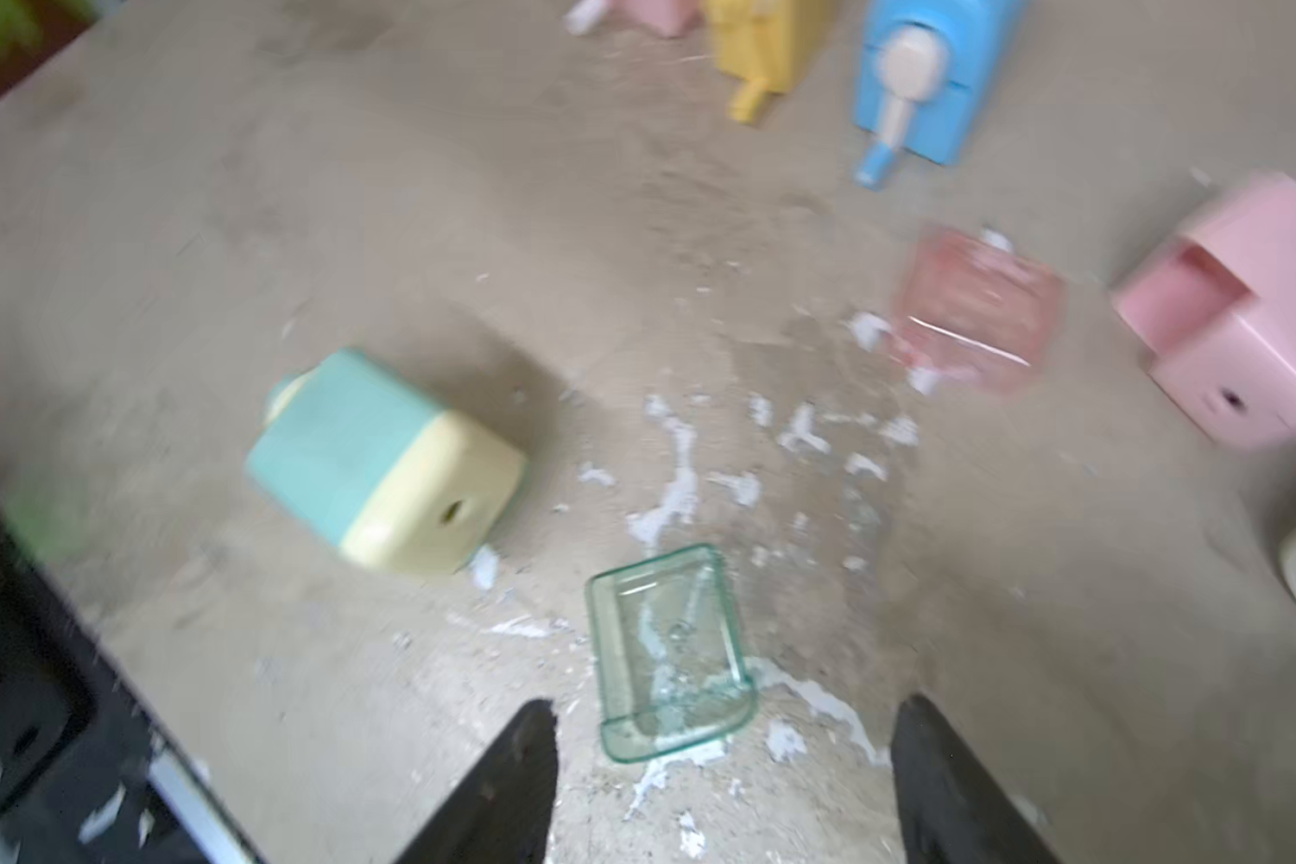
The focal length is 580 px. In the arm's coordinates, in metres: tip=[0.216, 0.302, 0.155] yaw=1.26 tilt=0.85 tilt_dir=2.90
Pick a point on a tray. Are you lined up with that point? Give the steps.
Tray: pixel (671, 654)
Going straight down, the gripper lands at: (748, 684)
Offset right in the picture: about -0.032 m
Offset up in the picture: about 0.010 m
Picture right, in the arm's axes = (cos(yaw), sin(yaw)) = (cos(1.26), sin(1.26)) = (0.306, 0.952)
Picture up, in the arm's axes = (-sin(yaw), cos(yaw)) = (-0.952, 0.306)
Move = offset right * picture right + offset up * picture up = -0.032 * (0.306, 0.952) + 0.010 * (-0.952, 0.306) = (-0.019, -0.027) m
New position = tip + move = (0.216, 0.302) + (-0.019, -0.027) = (0.197, 0.275) m
Distance to move = sqrt((-0.019)^2 + (-0.027)^2) = 0.033 m
Lined up (within 0.02 m)? 0.033 >= 0.02, so no
